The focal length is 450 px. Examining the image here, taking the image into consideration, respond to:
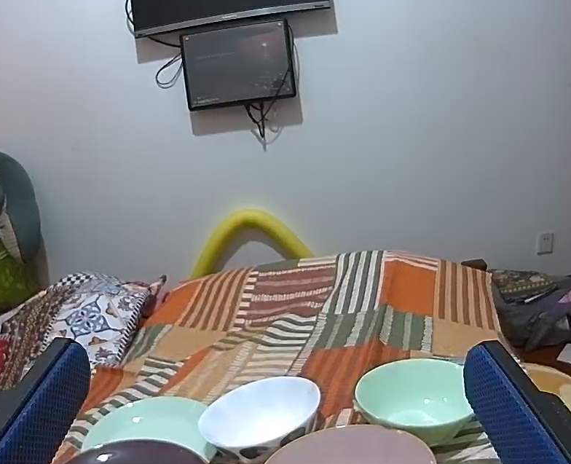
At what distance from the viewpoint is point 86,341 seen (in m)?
0.868

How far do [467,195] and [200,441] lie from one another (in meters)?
1.526

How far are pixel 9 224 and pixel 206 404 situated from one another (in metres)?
1.435

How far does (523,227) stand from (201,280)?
1416mm

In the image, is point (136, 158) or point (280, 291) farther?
point (136, 158)

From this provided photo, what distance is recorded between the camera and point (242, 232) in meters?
1.760

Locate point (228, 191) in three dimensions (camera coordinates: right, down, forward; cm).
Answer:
(-22.1, -15.8, 173.3)

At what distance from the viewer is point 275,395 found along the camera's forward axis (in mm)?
545

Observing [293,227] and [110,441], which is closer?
[110,441]

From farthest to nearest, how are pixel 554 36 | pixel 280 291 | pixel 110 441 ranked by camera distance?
pixel 554 36, pixel 280 291, pixel 110 441

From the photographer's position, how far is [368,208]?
1741 mm

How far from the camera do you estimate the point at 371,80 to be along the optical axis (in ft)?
5.254

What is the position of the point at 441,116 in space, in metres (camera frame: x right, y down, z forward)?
(0.606, -0.442, 1.633)

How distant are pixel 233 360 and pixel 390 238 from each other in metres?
1.190

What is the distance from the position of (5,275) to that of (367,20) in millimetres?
1734

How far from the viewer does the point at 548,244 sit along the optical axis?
177.9 centimetres

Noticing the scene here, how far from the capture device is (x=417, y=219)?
1.752m

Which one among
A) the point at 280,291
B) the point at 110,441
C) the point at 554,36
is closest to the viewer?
the point at 110,441

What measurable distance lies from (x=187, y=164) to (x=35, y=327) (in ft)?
3.051

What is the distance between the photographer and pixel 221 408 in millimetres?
528

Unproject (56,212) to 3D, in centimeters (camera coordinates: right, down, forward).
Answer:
(-98.5, -8.1, 176.5)

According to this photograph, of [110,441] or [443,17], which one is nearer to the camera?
[110,441]

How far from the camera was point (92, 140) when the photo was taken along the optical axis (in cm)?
168.5
